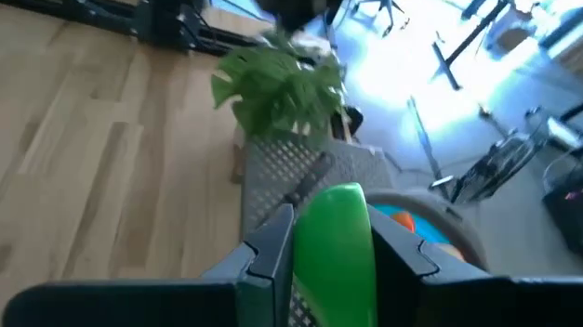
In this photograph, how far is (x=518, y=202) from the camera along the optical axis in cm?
218.1

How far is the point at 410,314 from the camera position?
0.203 feet

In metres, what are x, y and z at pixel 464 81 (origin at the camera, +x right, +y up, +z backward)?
(1.721, 0.819, -2.929)

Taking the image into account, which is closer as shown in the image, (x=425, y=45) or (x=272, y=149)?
(x=272, y=149)

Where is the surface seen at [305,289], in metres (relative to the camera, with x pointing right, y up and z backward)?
(0.004, -0.037, -0.088)

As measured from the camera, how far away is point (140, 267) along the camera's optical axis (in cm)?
39.0

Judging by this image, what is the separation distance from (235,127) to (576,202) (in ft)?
8.905

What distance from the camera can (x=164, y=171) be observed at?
0.472 m

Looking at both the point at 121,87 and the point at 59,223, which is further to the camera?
the point at 121,87

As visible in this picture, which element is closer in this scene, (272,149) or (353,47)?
(272,149)

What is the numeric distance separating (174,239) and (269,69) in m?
0.265

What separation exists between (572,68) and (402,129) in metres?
3.788

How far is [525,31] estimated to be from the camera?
3.611 meters

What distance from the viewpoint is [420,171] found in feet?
6.572

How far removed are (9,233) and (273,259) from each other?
44.8cm

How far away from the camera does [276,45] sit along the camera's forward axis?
1.295ft

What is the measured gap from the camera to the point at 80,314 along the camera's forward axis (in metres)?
0.035
